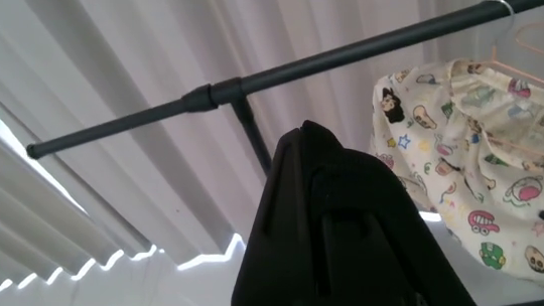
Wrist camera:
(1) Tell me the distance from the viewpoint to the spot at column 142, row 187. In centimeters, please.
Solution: 129.8 centimeters
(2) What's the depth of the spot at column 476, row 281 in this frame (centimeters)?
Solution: 116.4 centimeters
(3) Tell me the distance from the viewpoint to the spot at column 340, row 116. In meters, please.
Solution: 1.129 meters
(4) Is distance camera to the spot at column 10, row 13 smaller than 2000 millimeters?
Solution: yes
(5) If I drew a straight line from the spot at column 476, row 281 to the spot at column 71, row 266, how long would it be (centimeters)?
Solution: 191.4 centimeters
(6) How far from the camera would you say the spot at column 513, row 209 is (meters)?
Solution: 0.522 meters
